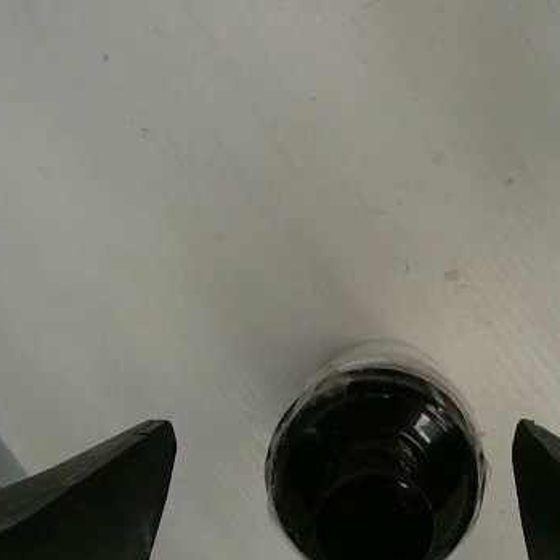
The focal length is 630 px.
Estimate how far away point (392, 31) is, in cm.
25.7
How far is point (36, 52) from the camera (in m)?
0.263
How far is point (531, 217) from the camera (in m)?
0.262
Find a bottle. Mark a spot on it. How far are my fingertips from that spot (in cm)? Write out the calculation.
Where the fingertips would meet: pixel (341, 439), depth: about 14.9 cm
Bottle: pixel (376, 470), depth: about 13.0 cm
Ahead = object depth - fingertip depth = 13.0 - 14.9 = -1.9 cm
Right of the fingertips: about 0.8 cm
Down from the fingertips: about 0.5 cm
Total distance = sqrt(ahead^2 + right^2 + down^2) = sqrt((-1.9)^2 + 0.8^2 + 0.5^2) = 2.1 cm
